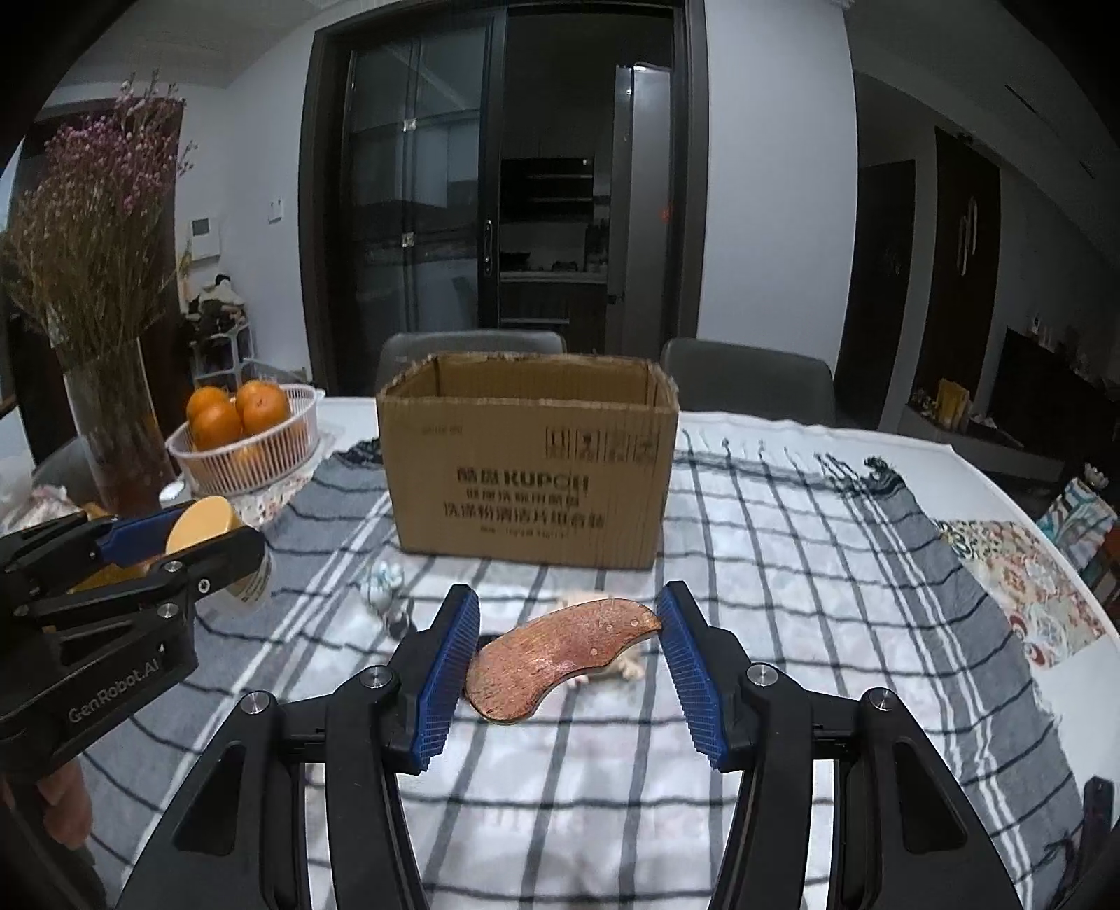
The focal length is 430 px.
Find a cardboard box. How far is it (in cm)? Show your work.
Location: (511, 456)
Opposite edges: (381, 446), (670, 467)
Size in the image = √((670 - 381)² + (467 - 446)²) = 290 px
Physical size ≈ 22.5 cm
Depth = focal length × physical size / size in the image = 430 × 22.5 / 290 = 33.4 cm
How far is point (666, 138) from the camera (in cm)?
124.7
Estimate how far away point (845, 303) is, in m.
1.272
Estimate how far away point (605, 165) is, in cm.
273.3
